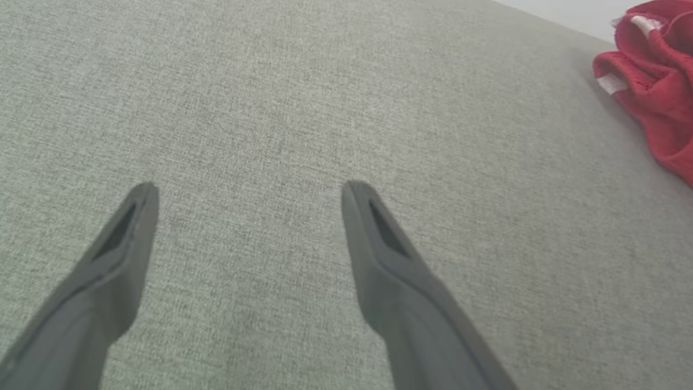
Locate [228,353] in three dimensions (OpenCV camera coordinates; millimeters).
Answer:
(-39, 53, 149)

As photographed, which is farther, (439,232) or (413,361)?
(439,232)

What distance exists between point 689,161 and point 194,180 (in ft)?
0.88

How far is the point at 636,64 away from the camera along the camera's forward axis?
0.32 m

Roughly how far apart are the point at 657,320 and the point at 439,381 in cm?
20.4

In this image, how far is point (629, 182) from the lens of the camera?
28.3 centimetres

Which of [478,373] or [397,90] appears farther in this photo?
[397,90]

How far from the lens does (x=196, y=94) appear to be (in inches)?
8.04

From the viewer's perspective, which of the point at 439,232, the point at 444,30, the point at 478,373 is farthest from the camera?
the point at 444,30

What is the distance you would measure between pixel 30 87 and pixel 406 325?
0.19 metres

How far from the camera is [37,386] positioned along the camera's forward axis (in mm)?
56

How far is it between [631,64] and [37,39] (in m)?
0.35

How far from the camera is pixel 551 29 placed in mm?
429

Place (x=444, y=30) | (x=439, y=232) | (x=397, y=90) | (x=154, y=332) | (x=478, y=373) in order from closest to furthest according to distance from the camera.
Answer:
(x=478, y=373) → (x=154, y=332) → (x=439, y=232) → (x=397, y=90) → (x=444, y=30)

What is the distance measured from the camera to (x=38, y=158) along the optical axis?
15.7 centimetres

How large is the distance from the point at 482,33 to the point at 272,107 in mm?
208

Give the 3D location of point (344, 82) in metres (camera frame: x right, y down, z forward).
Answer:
(-0.001, -0.060, 0.247)

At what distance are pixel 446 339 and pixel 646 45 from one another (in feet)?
1.04

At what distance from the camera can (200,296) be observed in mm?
154

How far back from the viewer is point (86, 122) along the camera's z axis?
6.83 inches

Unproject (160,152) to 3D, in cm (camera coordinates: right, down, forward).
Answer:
(-7.6, -1.8, 17.9)

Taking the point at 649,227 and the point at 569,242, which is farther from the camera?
the point at 649,227

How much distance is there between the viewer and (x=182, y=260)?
15.9 cm
